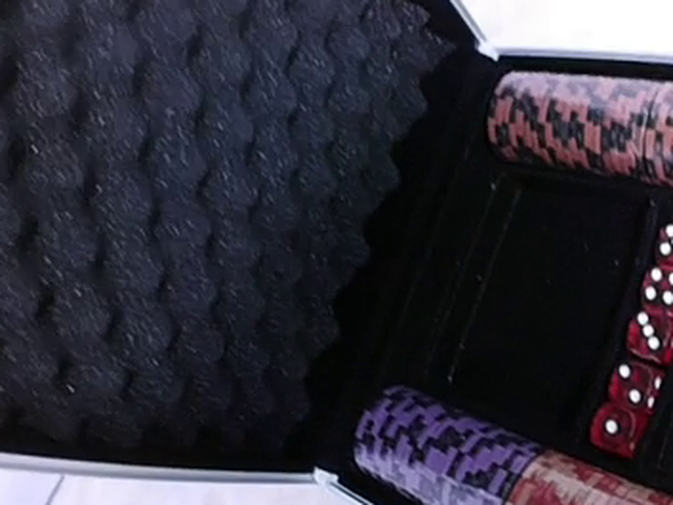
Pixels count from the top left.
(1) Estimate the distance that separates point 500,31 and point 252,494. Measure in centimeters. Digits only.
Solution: 28
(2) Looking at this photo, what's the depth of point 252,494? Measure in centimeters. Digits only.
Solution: 34
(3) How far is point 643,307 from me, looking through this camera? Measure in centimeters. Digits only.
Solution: 22
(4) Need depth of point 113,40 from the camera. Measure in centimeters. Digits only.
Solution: 17
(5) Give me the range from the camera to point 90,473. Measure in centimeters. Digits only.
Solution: 18
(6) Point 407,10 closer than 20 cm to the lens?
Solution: no
